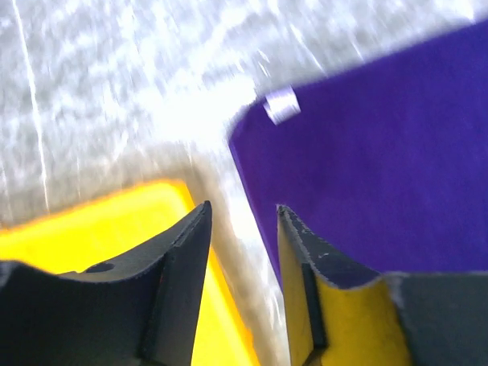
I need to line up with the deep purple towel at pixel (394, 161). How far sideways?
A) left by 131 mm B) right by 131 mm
B

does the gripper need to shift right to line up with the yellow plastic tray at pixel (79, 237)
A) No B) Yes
A

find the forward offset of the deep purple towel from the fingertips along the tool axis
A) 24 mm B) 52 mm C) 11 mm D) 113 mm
D

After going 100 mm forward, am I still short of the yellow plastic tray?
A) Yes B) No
B

